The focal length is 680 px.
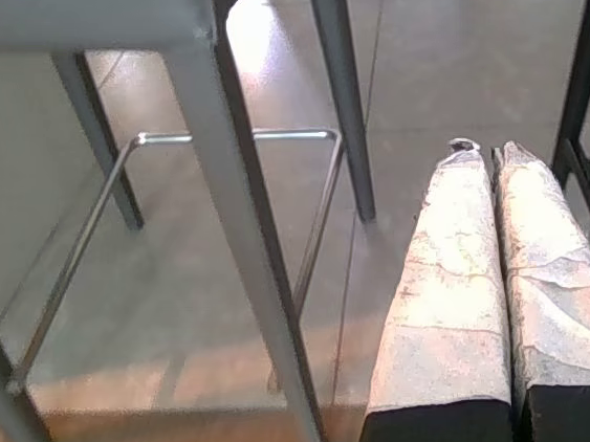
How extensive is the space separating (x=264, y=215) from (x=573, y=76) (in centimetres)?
50.0

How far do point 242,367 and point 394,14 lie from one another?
3.589 feet

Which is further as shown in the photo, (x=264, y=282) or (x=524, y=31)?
(x=524, y=31)

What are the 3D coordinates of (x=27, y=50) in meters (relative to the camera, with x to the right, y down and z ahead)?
(-0.189, -0.124, 0.533)

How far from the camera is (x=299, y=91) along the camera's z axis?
1.495 meters

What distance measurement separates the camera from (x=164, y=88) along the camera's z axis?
1.595 metres

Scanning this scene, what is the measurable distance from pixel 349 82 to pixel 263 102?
1.822ft

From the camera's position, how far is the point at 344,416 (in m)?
0.872

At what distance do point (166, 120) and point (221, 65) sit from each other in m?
0.994

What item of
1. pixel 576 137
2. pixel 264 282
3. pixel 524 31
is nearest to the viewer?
pixel 264 282

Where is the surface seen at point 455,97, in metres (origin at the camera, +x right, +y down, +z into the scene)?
(0.338, -0.258, 1.378)

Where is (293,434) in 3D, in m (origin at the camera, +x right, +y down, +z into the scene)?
(0.004, 0.267, 0.868)

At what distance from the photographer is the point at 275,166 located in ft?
4.277

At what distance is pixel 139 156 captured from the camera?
1.395 m

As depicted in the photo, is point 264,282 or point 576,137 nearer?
point 264,282

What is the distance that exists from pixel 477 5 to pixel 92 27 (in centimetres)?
138.1

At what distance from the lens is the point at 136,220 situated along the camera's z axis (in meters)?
1.210

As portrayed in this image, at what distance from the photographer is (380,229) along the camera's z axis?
3.672ft

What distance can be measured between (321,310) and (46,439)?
1.253ft

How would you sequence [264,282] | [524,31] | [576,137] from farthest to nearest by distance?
[524,31]
[576,137]
[264,282]

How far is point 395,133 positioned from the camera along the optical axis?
131.7 cm

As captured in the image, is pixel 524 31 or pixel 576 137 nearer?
pixel 576 137

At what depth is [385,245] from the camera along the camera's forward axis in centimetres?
108.7
